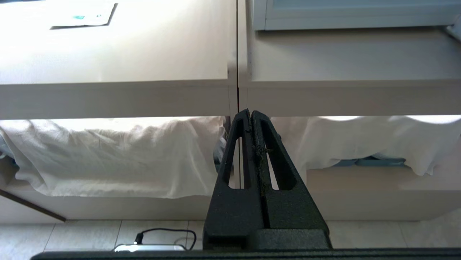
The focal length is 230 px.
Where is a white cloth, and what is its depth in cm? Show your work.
Position in the image: (119, 157)
Endpoints: (15, 160), (212, 156)
Size in pixels = sqrt((212 - 15)^2 + (160 - 156)^2) = 197 px
Physical size: about 66.8 cm
Depth = focal length * physical size / size in pixels = 230 * 66.8 / 197 = 78.0 cm
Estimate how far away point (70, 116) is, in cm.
46.2
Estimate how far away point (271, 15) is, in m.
0.399
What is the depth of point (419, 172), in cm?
71.9
